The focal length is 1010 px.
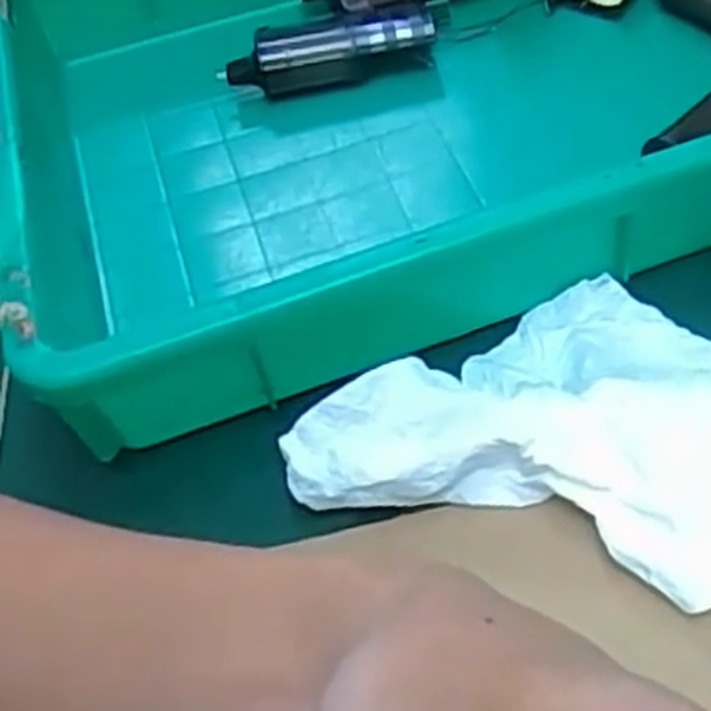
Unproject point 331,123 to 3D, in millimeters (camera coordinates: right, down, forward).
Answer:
(-11, -98, 426)

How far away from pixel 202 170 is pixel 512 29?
5.97 inches

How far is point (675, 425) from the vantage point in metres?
0.29

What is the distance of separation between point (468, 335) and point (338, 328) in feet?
0.18

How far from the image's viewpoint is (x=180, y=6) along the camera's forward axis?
1.528ft

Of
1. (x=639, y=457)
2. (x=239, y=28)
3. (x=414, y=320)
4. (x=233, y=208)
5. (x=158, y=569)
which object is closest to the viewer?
(x=158, y=569)

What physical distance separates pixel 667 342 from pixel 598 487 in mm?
68

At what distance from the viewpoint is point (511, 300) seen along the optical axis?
336 millimetres

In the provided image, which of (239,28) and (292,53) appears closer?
(292,53)

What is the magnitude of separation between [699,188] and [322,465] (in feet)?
0.47

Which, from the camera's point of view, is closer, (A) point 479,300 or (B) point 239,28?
(A) point 479,300

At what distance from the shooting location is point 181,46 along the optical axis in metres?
0.47

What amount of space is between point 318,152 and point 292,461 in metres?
0.16

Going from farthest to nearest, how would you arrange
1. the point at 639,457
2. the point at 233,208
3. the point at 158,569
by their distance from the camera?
the point at 233,208
the point at 639,457
the point at 158,569

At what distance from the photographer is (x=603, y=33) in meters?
0.44

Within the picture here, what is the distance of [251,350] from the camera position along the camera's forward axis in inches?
11.80

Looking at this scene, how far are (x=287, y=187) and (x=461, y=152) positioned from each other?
0.07 m

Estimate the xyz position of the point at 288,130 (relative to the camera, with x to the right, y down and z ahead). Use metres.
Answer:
(-0.029, -0.096, 0.429)

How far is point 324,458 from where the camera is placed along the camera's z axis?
30.3 centimetres

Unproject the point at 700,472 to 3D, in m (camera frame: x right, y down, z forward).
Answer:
(0.096, 0.033, 0.279)

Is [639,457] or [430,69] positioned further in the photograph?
[430,69]

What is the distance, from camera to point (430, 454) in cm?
29.4

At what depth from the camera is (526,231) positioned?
0.30m
